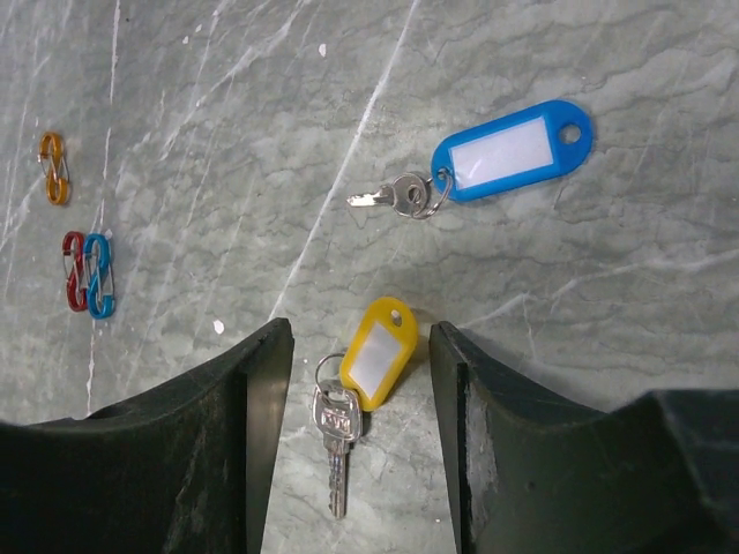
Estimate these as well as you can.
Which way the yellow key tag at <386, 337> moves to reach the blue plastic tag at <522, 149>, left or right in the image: right.
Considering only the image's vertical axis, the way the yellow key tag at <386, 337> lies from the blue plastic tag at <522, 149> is down.
